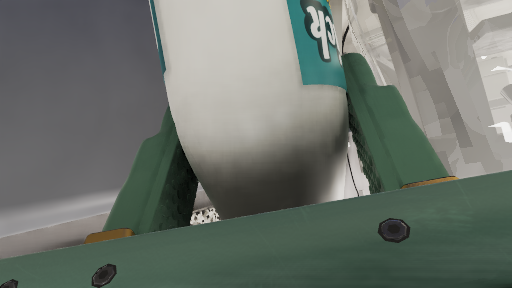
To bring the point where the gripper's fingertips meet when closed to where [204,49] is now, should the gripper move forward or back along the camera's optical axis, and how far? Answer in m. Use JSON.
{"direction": "back", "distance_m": 0.060}

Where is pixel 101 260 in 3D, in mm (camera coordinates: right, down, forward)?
(-29, 22, 70)

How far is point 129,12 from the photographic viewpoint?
0.724 ft

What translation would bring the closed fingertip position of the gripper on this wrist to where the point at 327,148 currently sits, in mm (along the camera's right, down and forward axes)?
(14, 21, -52)

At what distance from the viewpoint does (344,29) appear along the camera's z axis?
2.662ft

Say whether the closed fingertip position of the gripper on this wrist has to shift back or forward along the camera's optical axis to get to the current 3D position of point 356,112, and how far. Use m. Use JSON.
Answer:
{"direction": "back", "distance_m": 0.043}

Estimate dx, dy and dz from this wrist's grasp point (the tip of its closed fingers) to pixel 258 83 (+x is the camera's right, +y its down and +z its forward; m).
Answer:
(-0.004, 0.005, -0.062)

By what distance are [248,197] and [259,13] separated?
47 millimetres

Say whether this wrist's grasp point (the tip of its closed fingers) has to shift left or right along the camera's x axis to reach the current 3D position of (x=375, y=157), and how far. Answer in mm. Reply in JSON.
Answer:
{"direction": "right", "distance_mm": 25}

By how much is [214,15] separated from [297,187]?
0.158 ft

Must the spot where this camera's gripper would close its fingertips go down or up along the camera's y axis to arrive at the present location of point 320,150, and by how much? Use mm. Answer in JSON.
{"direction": "down", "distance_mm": 21}

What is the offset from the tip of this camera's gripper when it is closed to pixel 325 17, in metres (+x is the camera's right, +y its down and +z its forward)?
(0.015, -0.016, -0.048)

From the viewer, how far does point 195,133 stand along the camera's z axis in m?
0.096

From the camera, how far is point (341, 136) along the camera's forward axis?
0.349 ft

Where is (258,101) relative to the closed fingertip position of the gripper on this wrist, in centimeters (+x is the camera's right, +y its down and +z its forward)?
(-0.4, 1.0, -6.2)

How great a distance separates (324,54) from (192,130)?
0.040 metres

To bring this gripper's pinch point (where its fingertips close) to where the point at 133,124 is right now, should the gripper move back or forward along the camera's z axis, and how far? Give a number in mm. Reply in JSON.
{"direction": "forward", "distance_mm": 55}

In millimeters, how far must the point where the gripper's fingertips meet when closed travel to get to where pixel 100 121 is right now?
91

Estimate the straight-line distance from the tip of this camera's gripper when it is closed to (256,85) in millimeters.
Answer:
63

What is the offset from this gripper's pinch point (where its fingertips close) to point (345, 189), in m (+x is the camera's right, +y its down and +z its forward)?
(0.247, 0.148, 0.895)
